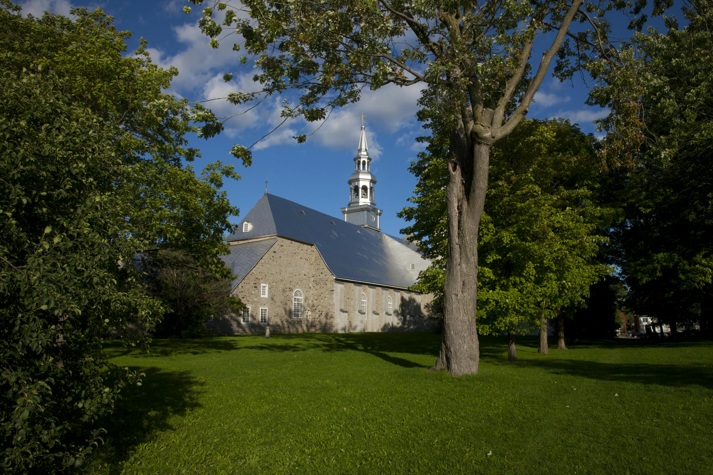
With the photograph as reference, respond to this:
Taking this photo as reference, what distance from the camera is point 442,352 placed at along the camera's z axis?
10.7 metres

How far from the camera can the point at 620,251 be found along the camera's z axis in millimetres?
22297

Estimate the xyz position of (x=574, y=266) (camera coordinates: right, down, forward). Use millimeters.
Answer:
(7353, 991, 14953)

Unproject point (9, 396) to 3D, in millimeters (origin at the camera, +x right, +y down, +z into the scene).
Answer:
(-2115, 970, 2707)

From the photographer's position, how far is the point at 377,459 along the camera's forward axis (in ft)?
16.6

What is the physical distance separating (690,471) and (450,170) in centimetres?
777

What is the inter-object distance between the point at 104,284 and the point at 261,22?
6.83 m

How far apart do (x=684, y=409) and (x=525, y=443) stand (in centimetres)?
325

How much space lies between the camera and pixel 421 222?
615 inches

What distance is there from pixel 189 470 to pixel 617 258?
76.0ft

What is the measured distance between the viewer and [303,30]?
29.1 ft

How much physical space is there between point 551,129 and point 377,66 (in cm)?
1134

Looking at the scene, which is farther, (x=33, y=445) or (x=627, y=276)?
(x=627, y=276)

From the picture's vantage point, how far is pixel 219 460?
4.98 metres

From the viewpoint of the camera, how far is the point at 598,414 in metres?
6.73

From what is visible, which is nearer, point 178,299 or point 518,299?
point 518,299

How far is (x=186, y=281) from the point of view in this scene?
22.8m

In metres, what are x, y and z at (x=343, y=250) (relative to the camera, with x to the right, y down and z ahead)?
(-1.20, 1.15, 40.53)

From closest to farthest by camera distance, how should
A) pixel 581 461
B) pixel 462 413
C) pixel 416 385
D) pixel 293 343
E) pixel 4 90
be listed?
pixel 4 90 < pixel 581 461 < pixel 462 413 < pixel 416 385 < pixel 293 343

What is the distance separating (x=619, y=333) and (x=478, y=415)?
71976 mm

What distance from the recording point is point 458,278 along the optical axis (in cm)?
1042

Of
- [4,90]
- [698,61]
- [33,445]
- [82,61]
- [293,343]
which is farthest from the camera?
[293,343]

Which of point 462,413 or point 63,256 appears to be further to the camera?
point 462,413
